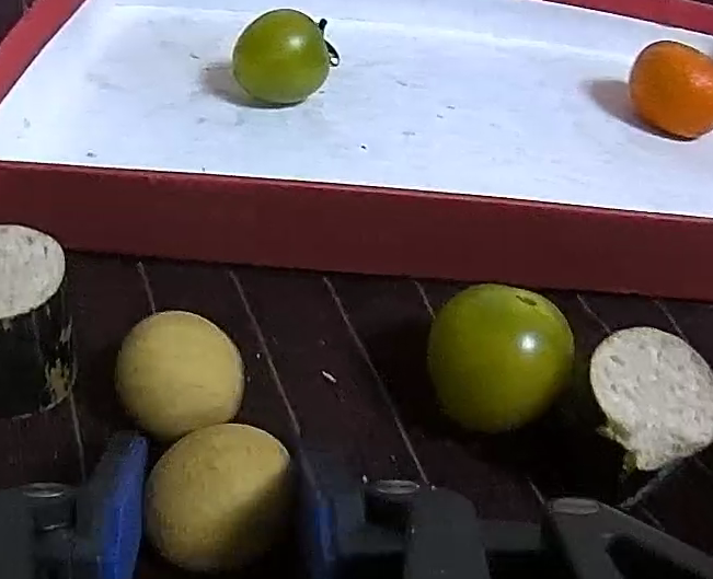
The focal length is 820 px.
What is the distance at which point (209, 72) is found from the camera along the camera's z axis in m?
0.303

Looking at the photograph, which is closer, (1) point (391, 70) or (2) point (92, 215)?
(2) point (92, 215)

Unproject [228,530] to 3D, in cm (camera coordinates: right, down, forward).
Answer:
(-2.0, 3.9, 12.8)

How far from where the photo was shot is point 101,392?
0.588 ft

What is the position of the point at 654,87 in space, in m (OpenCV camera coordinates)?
(0.119, -0.077, 0.301)

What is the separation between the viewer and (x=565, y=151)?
0.289m

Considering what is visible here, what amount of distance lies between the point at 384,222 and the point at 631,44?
0.228 metres

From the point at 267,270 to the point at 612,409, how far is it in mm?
101

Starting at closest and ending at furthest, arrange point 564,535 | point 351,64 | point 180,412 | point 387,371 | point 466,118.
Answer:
point 564,535 → point 180,412 → point 387,371 → point 466,118 → point 351,64

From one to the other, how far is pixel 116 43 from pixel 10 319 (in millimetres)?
195

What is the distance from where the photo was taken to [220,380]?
161mm

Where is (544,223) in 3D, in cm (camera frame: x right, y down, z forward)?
(4.9, -1.6, 20.7)

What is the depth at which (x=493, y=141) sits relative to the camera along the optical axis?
0.289 metres

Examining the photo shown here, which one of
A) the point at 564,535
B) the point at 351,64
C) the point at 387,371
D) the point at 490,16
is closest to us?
the point at 564,535

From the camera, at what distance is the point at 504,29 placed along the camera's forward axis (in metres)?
0.360

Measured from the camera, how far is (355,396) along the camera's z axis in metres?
0.190

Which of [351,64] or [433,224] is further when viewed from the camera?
[351,64]

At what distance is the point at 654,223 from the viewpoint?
0.208 m

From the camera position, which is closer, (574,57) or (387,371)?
(387,371)

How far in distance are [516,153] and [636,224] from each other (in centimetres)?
8.3

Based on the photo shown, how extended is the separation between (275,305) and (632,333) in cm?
8.9

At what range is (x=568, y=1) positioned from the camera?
0.356 meters

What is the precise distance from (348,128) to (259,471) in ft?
0.571
